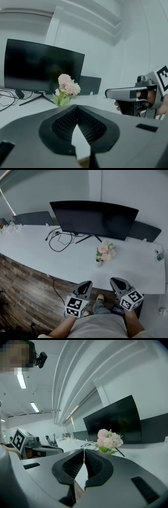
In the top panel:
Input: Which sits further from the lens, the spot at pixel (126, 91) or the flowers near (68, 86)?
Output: I'd go with the flowers near (68, 86).
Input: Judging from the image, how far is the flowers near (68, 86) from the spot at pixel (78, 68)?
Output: Somewhere around 31.5 centimetres.
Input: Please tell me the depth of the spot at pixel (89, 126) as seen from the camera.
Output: Roughly 8.4 centimetres from the viewpoint.
